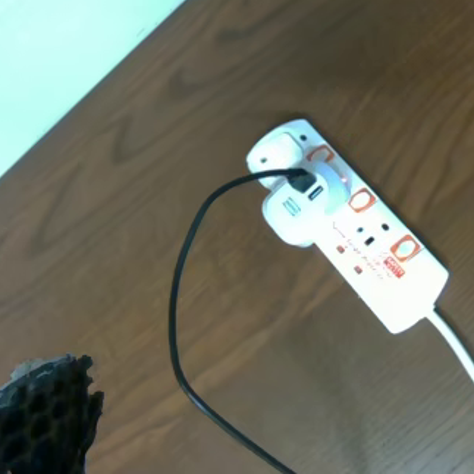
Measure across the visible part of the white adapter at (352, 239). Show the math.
True span: about 20.8 cm
Edge pixels: (258, 141), (425, 316)
Span in the image = sqrt((425 - 258)^2 + (316 - 141)^2) = 242 px
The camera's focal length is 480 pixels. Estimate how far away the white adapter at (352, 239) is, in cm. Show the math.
Depth = focal length * true span / span in the image = 480 * 20.8 / 242 = 41.3 cm
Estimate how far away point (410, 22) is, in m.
0.451
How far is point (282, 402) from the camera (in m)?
0.410
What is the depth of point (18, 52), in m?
0.458
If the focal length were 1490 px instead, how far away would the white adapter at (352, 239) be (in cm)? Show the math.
Depth = focal length * true span / span in the image = 1490 * 20.8 / 242 = 128.1 cm
